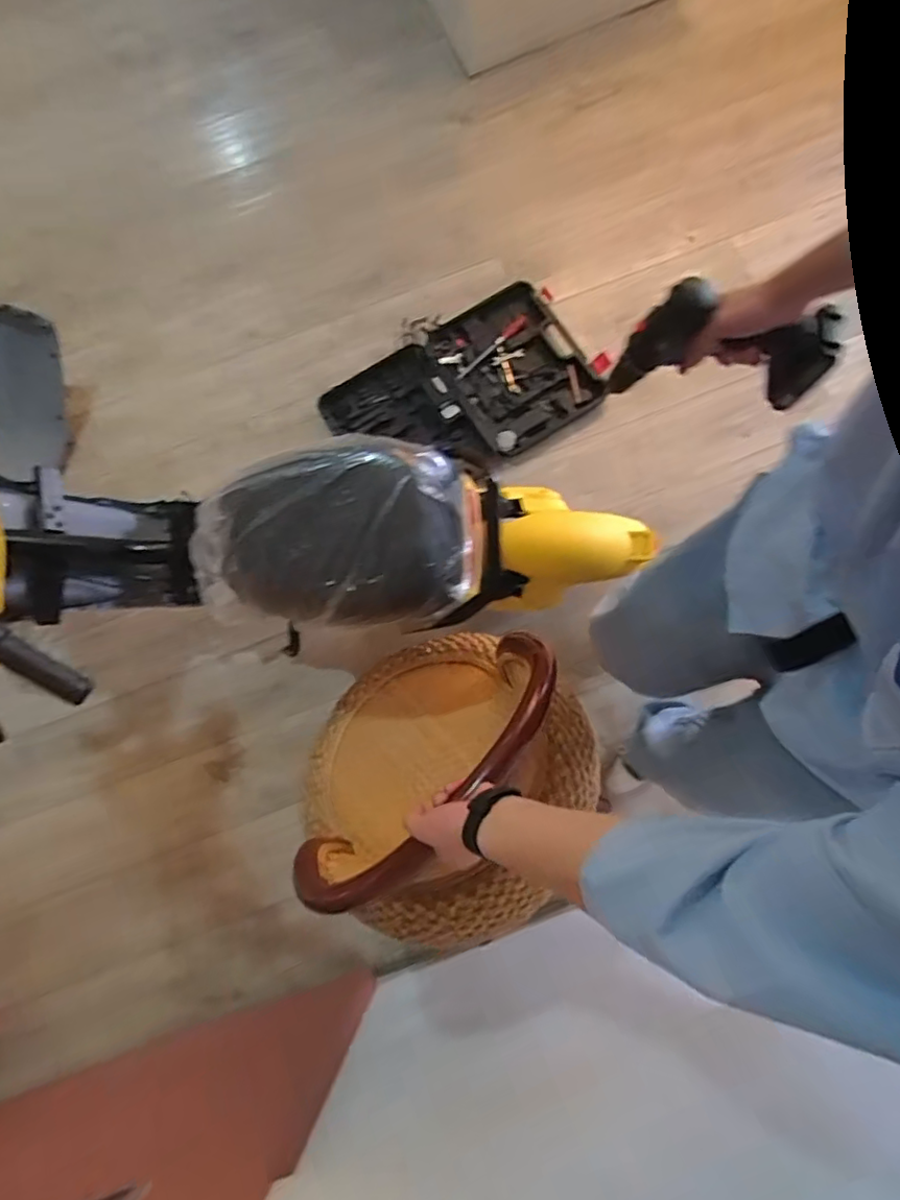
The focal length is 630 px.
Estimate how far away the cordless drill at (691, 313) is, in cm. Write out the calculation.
Edges: (631, 334), (840, 353)
True size ≈ 24.5 cm
Size in the image = √((840 − 631)² + (353 − 334)²) = 210 px
Distance from the camera = focal length × true size ÷ size in the image = 630 × 24.5 ÷ 210 = 73.5 cm
